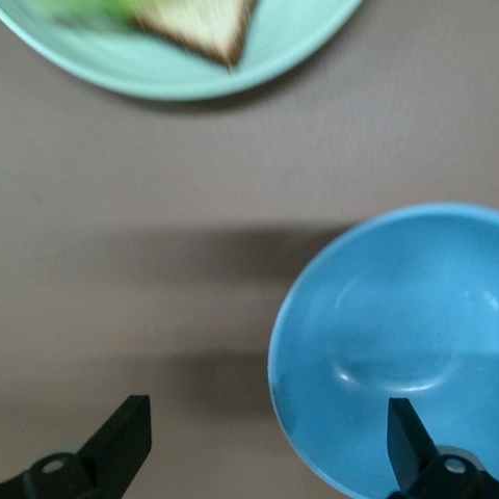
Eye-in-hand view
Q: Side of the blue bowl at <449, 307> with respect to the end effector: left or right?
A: I'd say right.
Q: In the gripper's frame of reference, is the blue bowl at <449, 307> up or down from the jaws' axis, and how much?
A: For the arm to point straight at the blue bowl at <449, 307>, its up/down shift in the gripper's own frame is 0.033 m up.
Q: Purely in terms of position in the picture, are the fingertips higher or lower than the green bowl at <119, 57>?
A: The fingertips are lower in the picture.
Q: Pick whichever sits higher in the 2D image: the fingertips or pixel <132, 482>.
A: In the 2D image, the fingertips appear higher than pixel <132, 482>.
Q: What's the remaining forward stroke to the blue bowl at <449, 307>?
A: I'd say 0.036 m.
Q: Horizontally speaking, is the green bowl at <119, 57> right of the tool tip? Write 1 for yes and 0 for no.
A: 0
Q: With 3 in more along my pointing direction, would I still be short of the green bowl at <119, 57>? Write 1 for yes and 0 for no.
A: 0
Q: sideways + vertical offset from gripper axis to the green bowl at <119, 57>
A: It's 0.071 m to the left and 0.150 m up in the gripper's frame.
